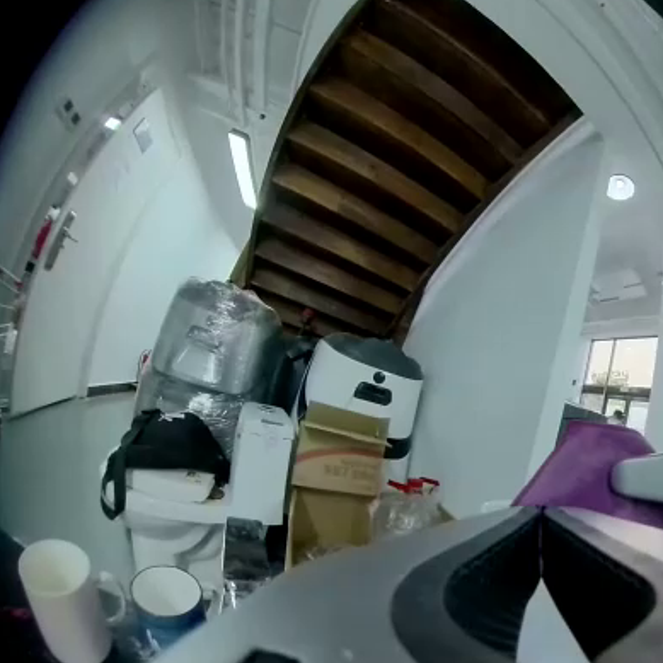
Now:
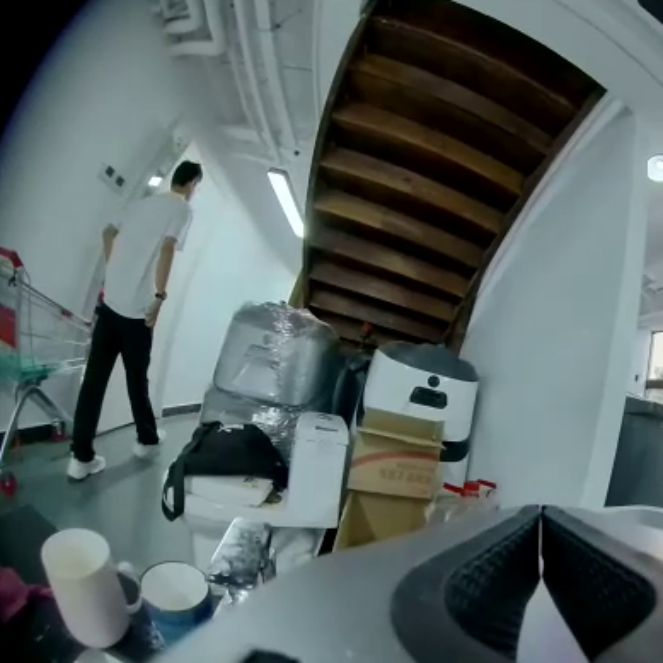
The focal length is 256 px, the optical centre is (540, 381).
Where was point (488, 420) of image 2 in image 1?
[429, 418]
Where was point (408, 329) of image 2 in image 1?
[350, 318]
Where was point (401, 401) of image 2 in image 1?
[345, 396]
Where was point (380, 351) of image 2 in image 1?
[326, 343]
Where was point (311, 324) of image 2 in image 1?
[256, 308]
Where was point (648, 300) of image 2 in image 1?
[591, 310]
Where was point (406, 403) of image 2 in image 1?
[350, 398]
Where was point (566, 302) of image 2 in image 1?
[516, 312]
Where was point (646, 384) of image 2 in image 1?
[583, 388]
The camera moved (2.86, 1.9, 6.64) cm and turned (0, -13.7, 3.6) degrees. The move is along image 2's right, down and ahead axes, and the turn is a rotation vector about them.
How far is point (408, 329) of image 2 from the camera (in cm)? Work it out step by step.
In image 1: (350, 318)
Lens distortion: too large to triangulate
Depth by eye ≈ 200.1 cm
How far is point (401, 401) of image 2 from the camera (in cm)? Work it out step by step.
In image 1: (345, 396)
Lens distortion: too large to triangulate
Depth by eye ≈ 100.6 cm
